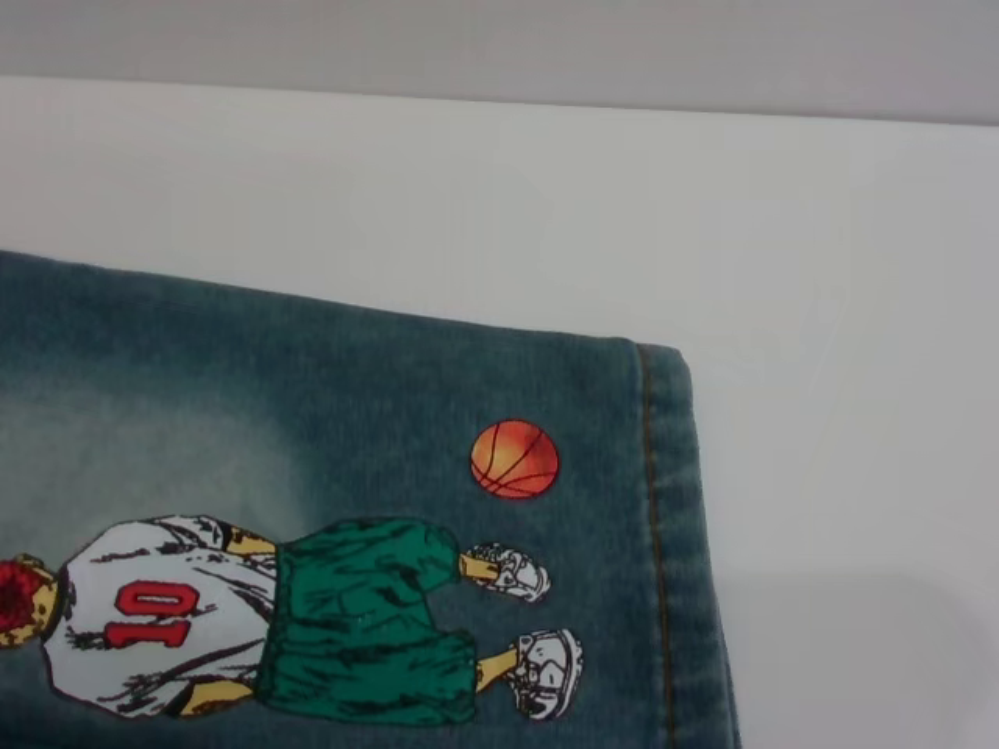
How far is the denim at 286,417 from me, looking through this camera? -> approx. 11.4 inches
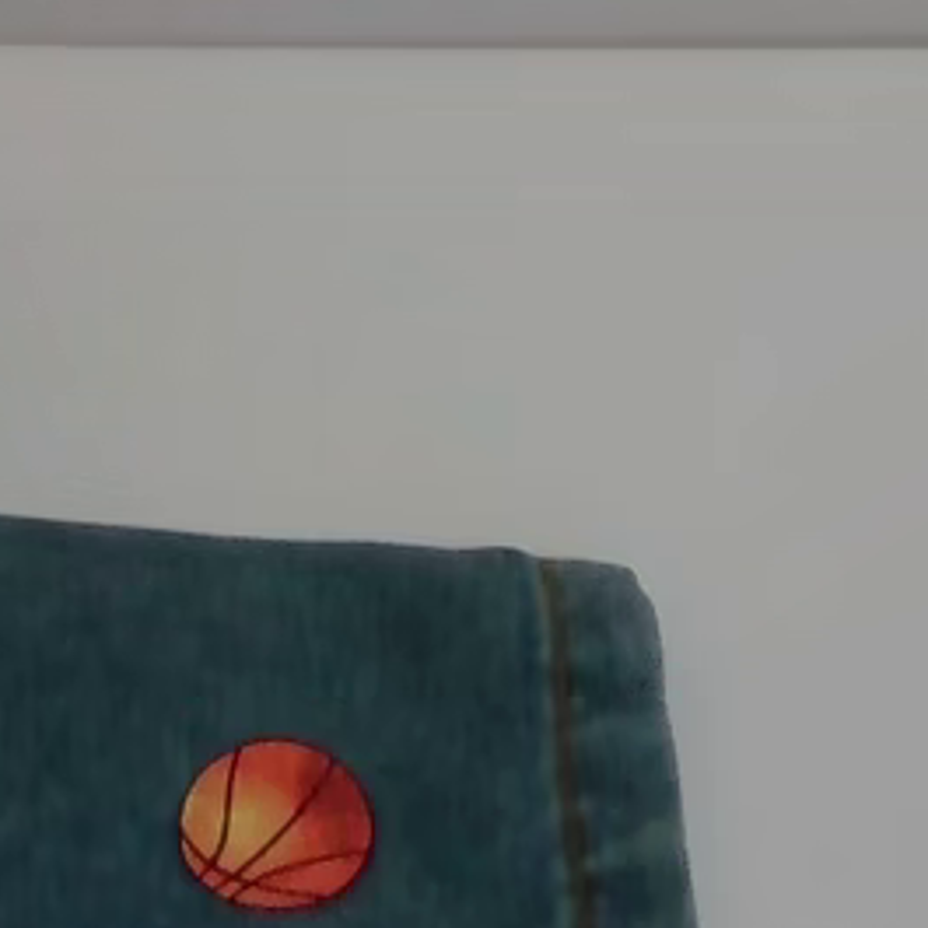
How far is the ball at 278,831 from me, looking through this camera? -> approx. 11.5 inches
